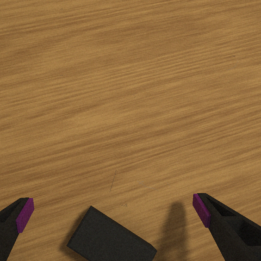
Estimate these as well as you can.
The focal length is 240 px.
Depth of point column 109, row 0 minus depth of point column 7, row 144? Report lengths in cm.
3.1
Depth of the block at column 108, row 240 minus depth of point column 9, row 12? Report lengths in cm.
-3.7
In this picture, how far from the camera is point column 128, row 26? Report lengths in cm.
15.4
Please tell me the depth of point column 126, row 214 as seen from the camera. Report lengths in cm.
12.6
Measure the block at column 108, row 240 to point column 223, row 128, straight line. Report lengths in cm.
9.2
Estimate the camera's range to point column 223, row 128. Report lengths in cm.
14.6
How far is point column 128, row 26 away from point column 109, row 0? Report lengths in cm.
2.3
